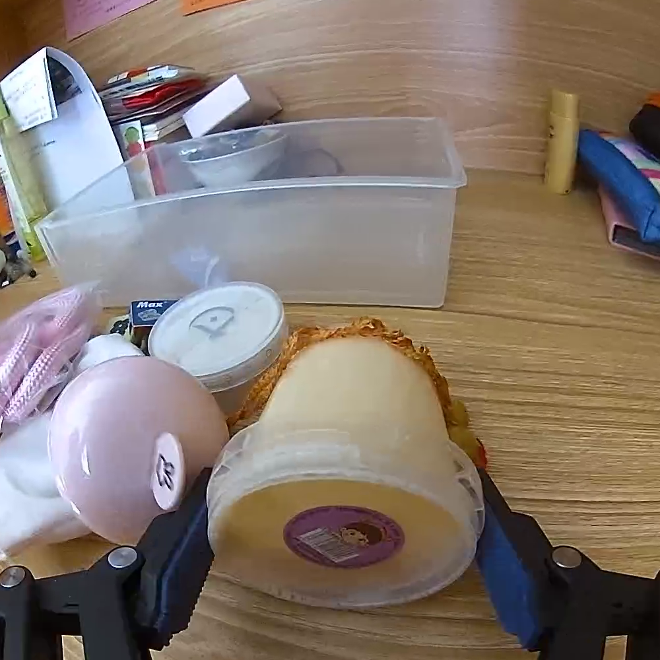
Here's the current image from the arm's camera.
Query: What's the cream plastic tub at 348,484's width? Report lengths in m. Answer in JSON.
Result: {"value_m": 0.061}
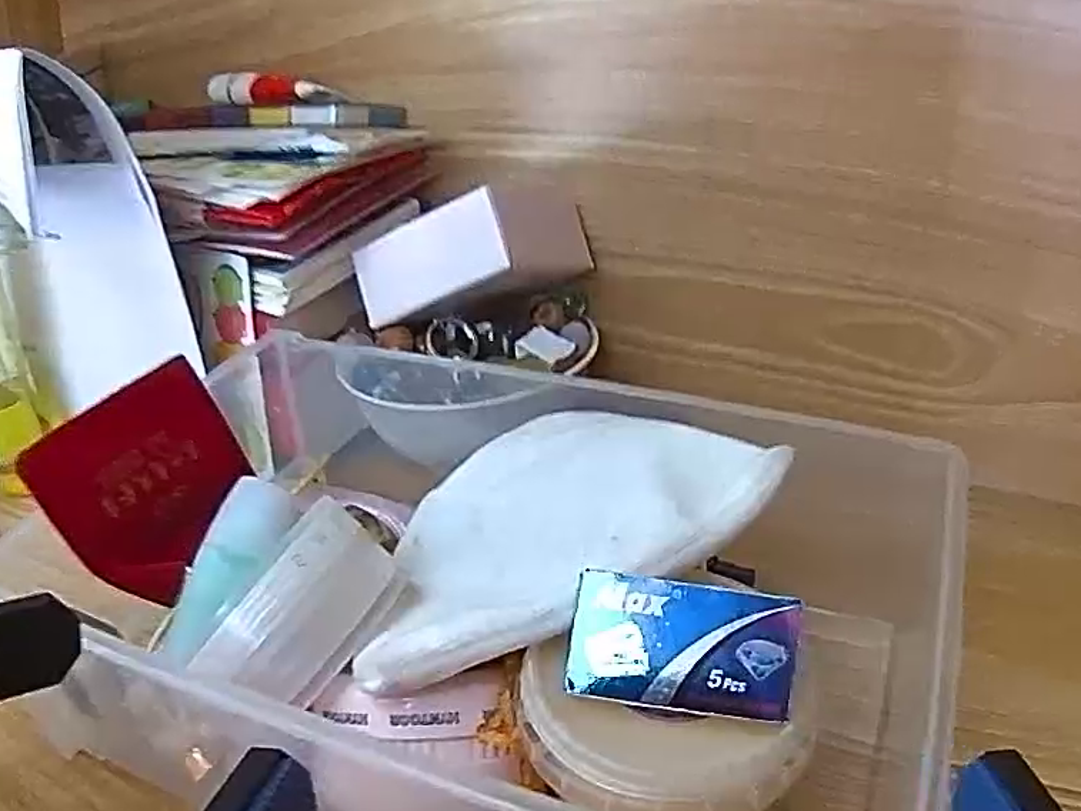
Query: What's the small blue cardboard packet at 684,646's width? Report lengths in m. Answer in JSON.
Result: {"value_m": 0.028}
